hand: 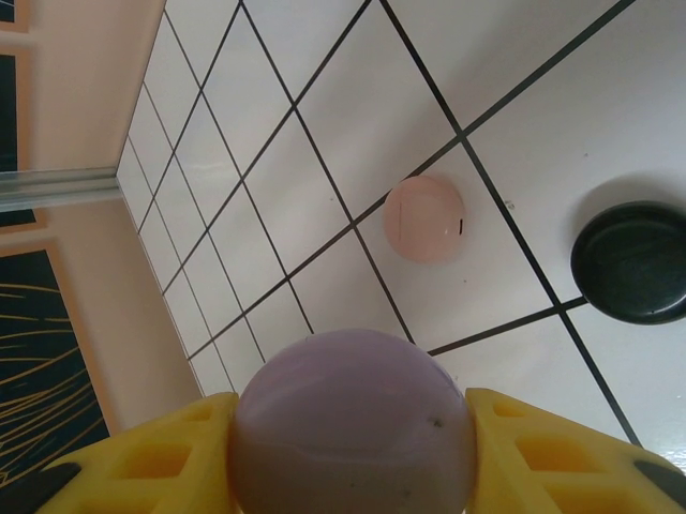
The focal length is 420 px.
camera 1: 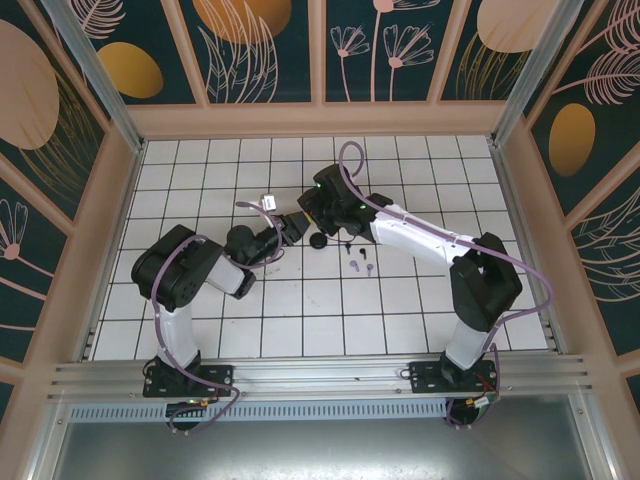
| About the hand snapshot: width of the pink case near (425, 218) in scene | 0.05 m |
